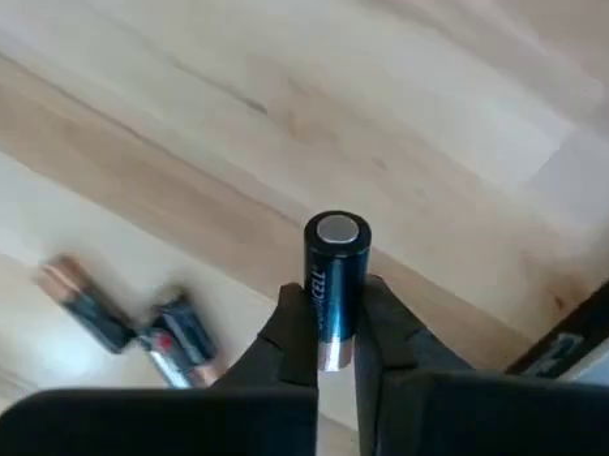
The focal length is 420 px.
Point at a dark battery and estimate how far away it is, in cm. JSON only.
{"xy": [338, 232], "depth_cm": 8.6}
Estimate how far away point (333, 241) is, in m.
0.085
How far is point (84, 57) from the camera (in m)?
0.147
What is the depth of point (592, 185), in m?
0.151
